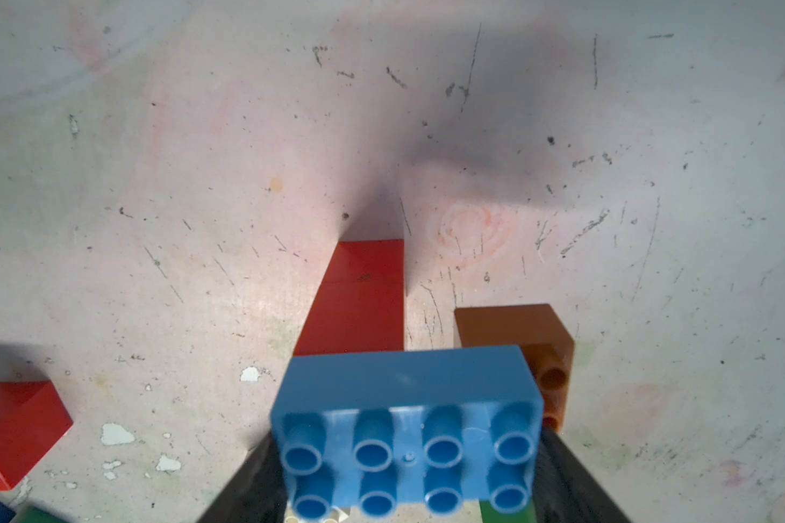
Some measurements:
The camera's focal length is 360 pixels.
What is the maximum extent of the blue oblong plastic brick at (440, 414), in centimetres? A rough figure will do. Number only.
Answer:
6
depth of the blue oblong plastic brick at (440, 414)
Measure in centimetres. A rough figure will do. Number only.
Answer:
8
